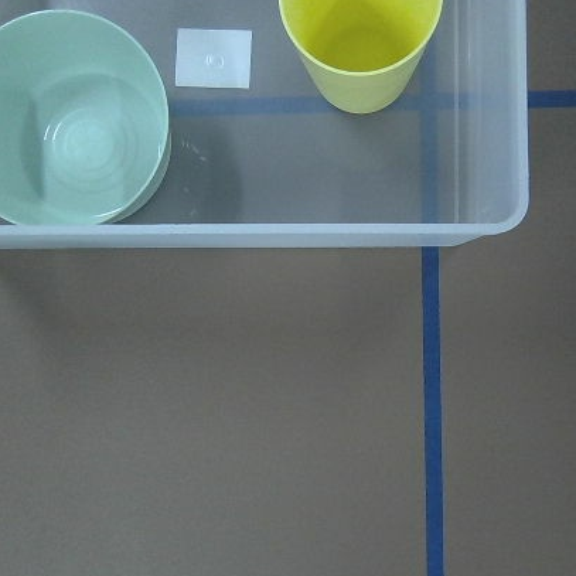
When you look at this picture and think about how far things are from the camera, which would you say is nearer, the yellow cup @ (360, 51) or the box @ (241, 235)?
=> The box
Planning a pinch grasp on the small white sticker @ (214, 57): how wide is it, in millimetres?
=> 45 mm
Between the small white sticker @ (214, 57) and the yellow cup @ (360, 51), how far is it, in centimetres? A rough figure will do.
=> 9 cm
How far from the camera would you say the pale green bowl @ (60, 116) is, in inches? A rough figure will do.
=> 15 in
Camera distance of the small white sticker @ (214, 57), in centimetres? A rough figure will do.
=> 39 cm
